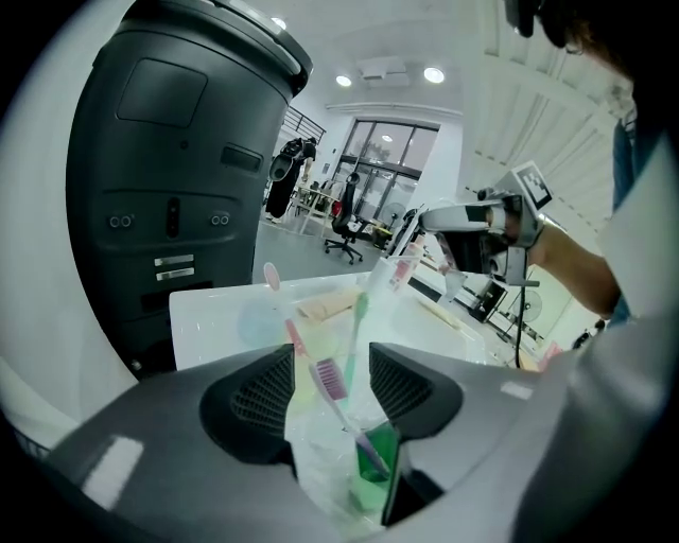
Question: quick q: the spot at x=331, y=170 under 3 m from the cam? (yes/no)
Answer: No

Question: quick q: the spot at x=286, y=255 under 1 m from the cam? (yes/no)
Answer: No

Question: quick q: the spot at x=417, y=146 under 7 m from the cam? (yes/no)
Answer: Yes

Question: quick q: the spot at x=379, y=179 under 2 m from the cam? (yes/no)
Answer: No

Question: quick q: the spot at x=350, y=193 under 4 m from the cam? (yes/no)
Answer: Yes

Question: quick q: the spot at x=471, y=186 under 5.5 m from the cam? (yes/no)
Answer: Yes

